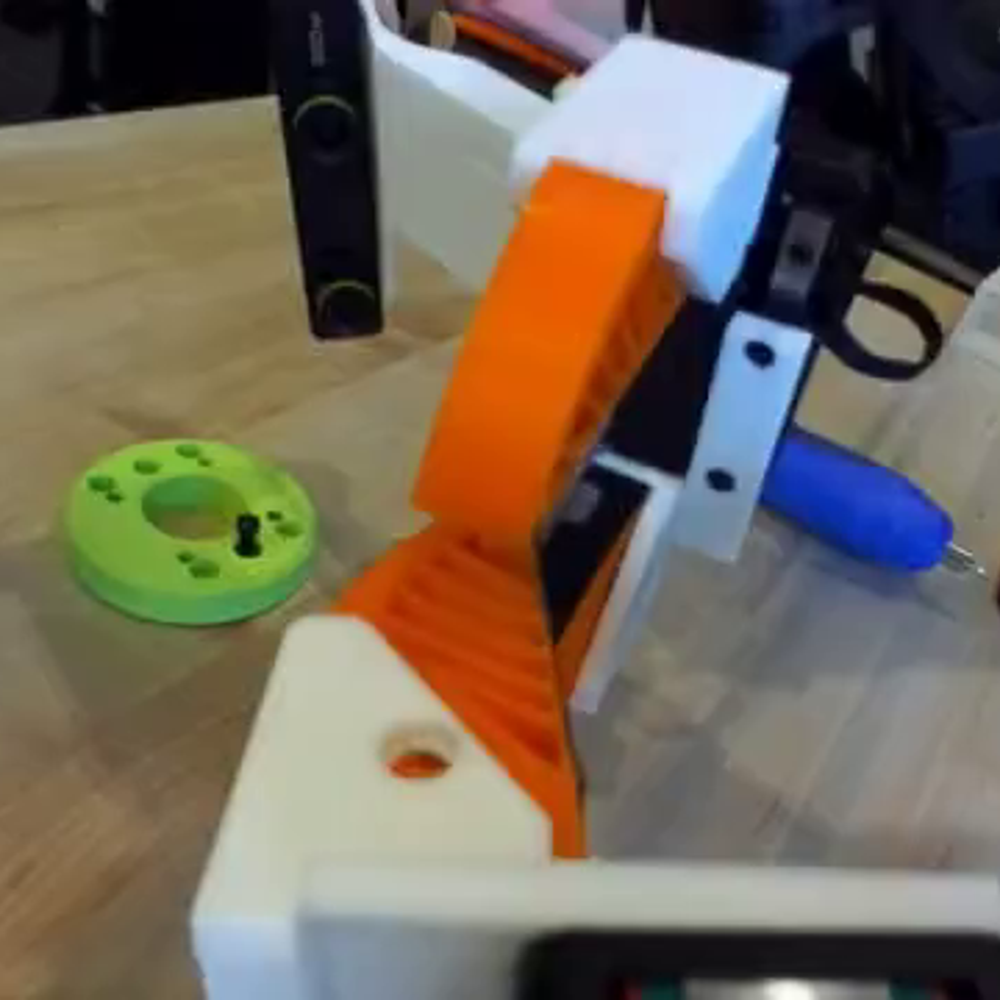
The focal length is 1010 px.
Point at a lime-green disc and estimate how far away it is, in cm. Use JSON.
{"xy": [193, 518], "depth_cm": 38.9}
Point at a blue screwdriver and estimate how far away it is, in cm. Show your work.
Position in the image: (834, 490)
Edge pixels: (858, 556), (899, 474)
Apparent span = sqrt((899 - 858)**2 + (556 - 474)**2) = 92 px
True span ~ 4.4 cm
Depth = focal length * true span / apparent span = 1010 * 4.4 / 92 = 48.3 cm
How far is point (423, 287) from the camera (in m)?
0.61
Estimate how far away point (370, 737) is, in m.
0.10
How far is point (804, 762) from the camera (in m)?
0.39
